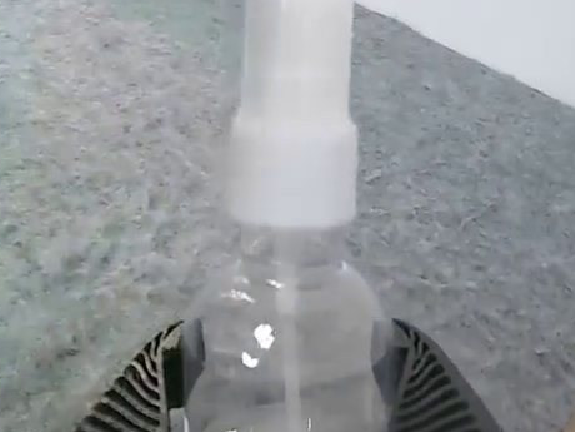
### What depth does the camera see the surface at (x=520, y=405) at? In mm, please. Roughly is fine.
approx. 251 mm

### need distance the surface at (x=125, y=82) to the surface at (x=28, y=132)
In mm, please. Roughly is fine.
approx. 71 mm

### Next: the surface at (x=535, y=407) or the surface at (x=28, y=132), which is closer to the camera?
the surface at (x=535, y=407)

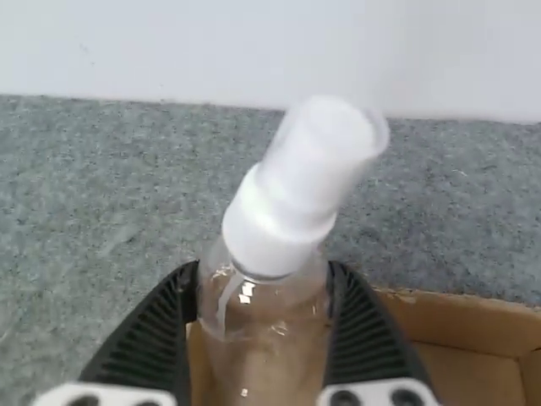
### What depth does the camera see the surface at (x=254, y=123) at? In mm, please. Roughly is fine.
approx. 276 mm

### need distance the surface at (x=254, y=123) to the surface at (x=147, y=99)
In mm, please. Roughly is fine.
approx. 85 mm

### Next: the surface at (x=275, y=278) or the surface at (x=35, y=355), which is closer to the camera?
the surface at (x=275, y=278)

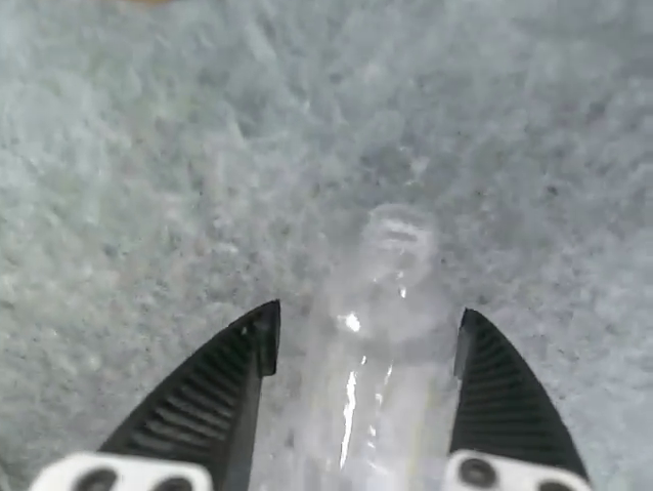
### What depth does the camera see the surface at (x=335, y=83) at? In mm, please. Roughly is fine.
approx. 126 mm

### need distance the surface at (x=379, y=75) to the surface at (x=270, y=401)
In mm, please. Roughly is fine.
approx. 120 mm

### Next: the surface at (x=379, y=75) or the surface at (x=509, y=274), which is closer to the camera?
the surface at (x=379, y=75)

